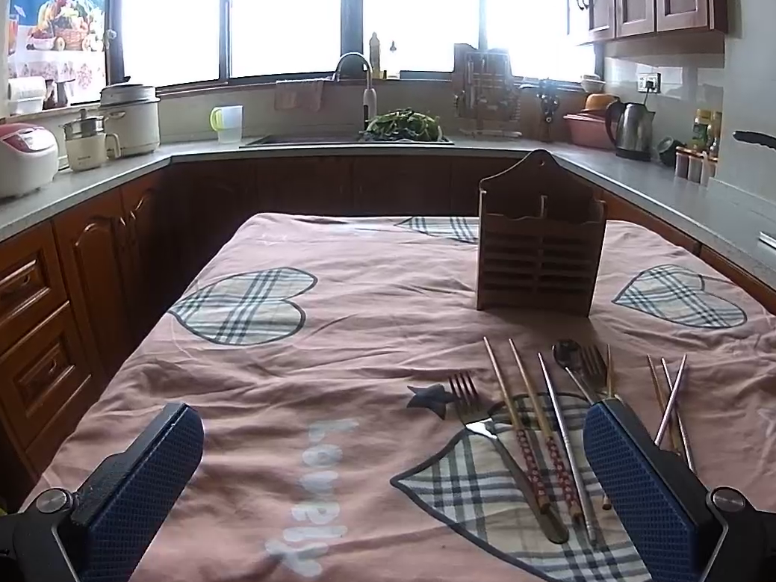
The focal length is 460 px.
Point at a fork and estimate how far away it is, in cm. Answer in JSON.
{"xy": [472, 412], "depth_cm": 36.3}
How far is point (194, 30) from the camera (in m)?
2.079
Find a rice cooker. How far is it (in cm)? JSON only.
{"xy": [3, 159], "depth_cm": 90.9}
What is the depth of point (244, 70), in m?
2.184
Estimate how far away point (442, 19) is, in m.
2.094
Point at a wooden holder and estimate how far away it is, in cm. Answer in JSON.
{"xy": [543, 220], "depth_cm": 49.2}
